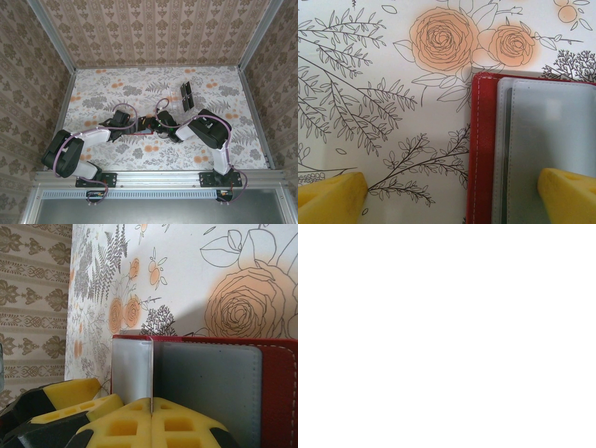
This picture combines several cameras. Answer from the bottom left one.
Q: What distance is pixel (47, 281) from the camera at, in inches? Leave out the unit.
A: 21.6
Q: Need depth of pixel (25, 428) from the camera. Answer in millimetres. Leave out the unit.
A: 111
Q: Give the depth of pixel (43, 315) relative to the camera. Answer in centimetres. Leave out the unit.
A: 54.5
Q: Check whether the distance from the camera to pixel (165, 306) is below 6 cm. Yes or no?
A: No
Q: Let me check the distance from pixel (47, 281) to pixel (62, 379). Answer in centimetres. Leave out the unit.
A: 29.8
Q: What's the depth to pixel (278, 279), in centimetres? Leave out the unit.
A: 6.8
